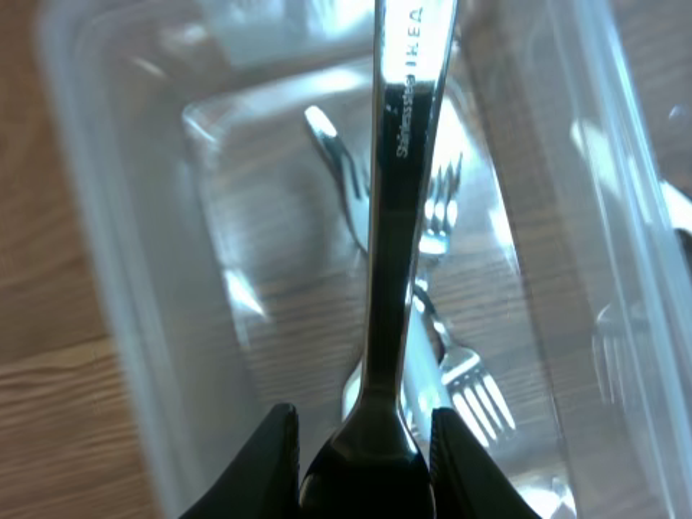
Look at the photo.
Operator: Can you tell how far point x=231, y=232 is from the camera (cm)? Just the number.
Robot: 26.0
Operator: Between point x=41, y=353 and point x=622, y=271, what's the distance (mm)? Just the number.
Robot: 326
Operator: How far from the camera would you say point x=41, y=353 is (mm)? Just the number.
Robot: 264
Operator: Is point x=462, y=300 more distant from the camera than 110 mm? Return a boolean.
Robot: True
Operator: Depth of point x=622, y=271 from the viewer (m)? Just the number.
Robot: 0.255
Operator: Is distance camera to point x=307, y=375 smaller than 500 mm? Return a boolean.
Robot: True
